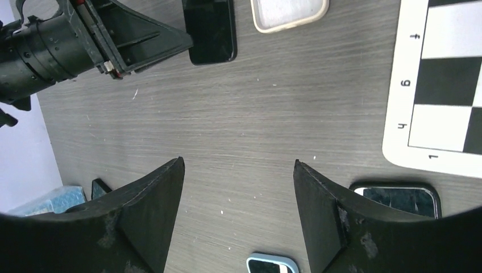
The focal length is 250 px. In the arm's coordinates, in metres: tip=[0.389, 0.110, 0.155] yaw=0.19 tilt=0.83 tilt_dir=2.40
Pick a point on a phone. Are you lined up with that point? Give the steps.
Phone: pixel (261, 263)
Going straight down, the gripper lands at: (311, 127)
Gap right in the picture ≈ -0.053 m
Gap up in the picture ≈ -0.197 m
Picture right, in the arm's axes = (cos(yaw), sin(yaw)) = (cos(0.19), sin(0.19)) = (0.982, 0.189)
Picture up, in the arm's axes = (-sin(yaw), cos(yaw)) = (-0.189, 0.982)
Move = gap right · picture right + gap up · picture up = -0.053 · (0.982, 0.189) + (-0.197) · (-0.189, 0.982) = (-0.015, -0.203) m
Target = tip + move = (0.389, 0.110) + (-0.015, -0.203) = (0.374, -0.093) m
Distance to move = √((-0.015)² + (-0.203)²) = 0.204 m
Lined up (within 0.02 m)? 0.204 ≥ 0.02, so no
